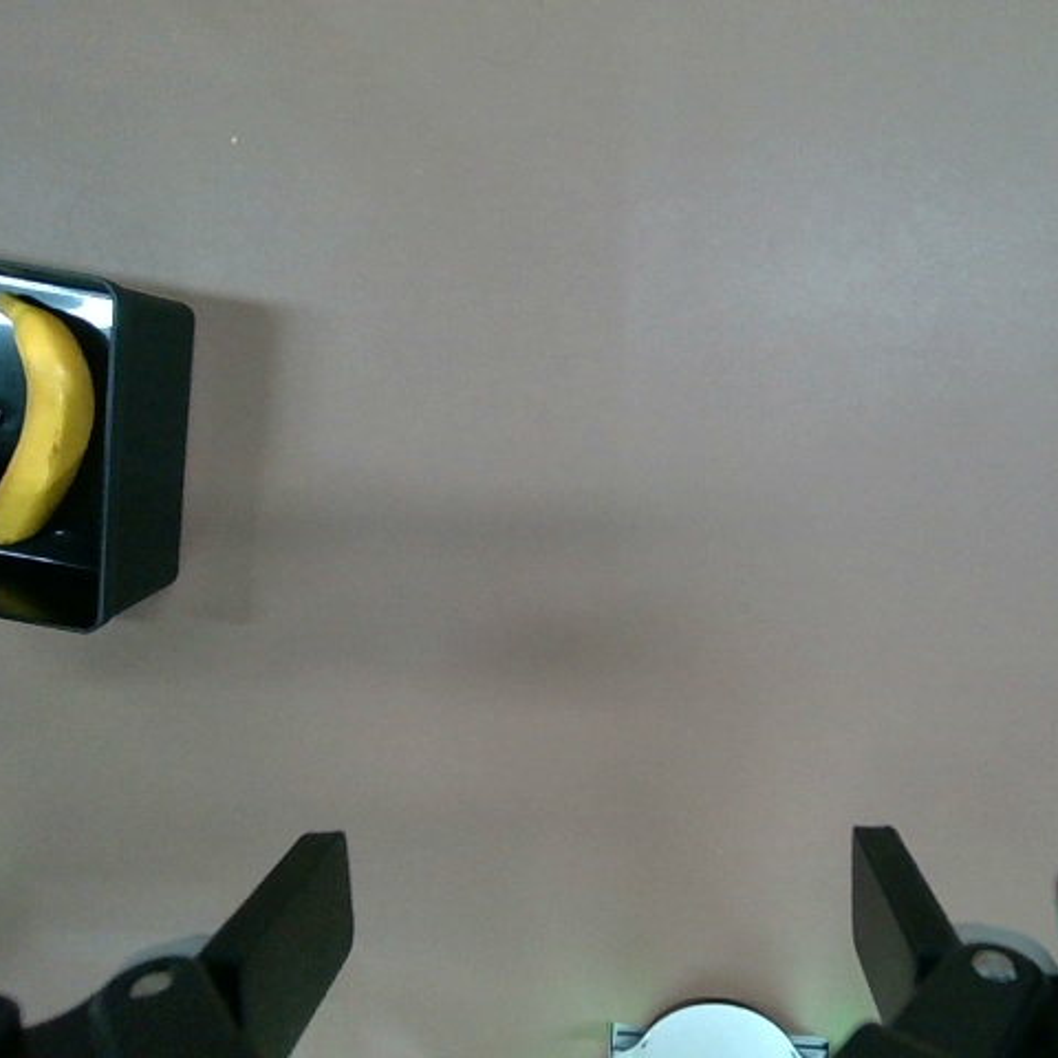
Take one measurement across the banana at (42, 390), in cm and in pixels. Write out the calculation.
Actual span ≈ 16.3 cm
Opposite edges: (37, 531), (46, 309)
Span in pixels = √((46 − 37)² + (531 − 309)²) = 222 px
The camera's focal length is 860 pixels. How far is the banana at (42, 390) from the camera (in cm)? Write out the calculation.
Distance from the camera = focal length × actual span ÷ span in pixels = 860 × 16.3 ÷ 222 = 63.1 cm
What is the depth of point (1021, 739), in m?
0.650
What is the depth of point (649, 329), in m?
0.615
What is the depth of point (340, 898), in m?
0.147
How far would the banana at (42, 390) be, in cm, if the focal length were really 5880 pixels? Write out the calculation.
Distance from the camera = focal length × actual span ÷ span in pixels = 5880 × 16.3 ÷ 222 = 431.7 cm
